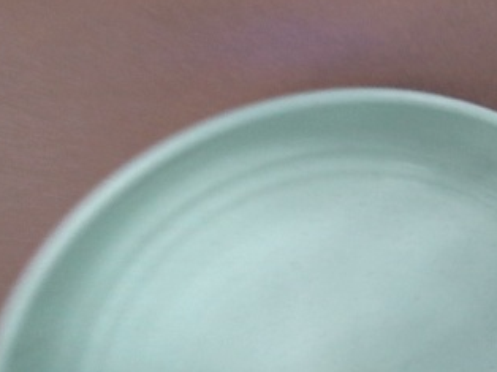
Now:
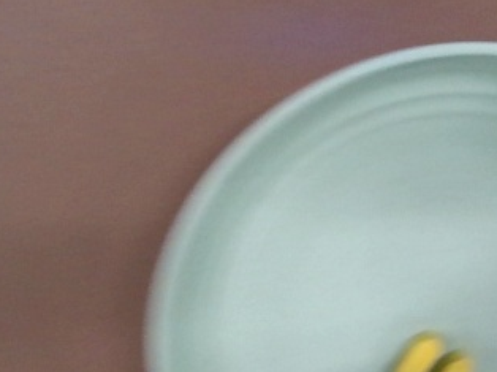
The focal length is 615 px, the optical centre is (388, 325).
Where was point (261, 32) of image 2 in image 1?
[22, 178]
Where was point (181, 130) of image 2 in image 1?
out of view
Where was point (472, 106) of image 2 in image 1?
[285, 175]
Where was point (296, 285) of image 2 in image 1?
out of view
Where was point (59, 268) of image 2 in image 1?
out of view
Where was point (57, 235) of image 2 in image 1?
out of view
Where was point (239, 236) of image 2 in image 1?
out of view
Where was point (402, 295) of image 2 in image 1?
out of view
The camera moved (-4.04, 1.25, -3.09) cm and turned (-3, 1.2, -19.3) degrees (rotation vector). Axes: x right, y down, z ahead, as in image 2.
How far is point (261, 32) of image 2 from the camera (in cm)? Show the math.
In image 1: (22, 178)
Lens distortion: too large to triangulate
Depth ≈ 18.2 cm
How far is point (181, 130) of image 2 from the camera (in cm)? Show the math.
In image 1: out of view, so can't triangulate
Depth ≈ 19.0 cm
